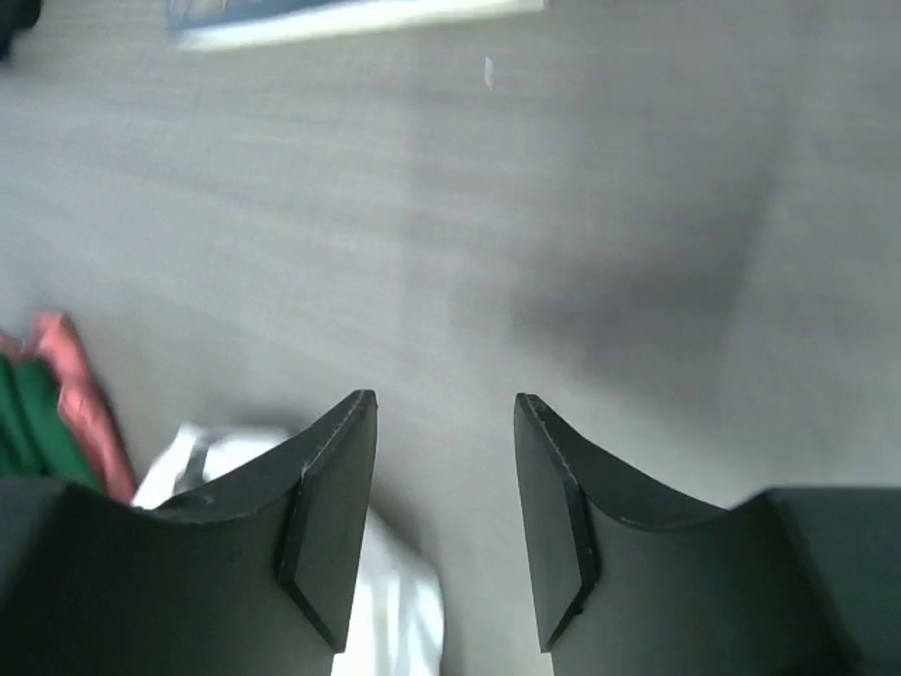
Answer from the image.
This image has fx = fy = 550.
<question>In this wrist-cam shot, is the reddish cloth at column 54, row 344 on the left or the right side of the fingers? Tell me briefly.</question>
<answer>Left for the reddish cloth at column 54, row 344.</answer>
<question>Is the white cloth at column 396, row 637 inside 180 mm of the manipulator's finger tips? Answer yes or no.</question>
<answer>Yes</answer>
<question>The reddish cloth at column 54, row 344 — how far ahead of the fingertips along the approach axis? Tell me briefly.</question>
<answer>153 mm.</answer>
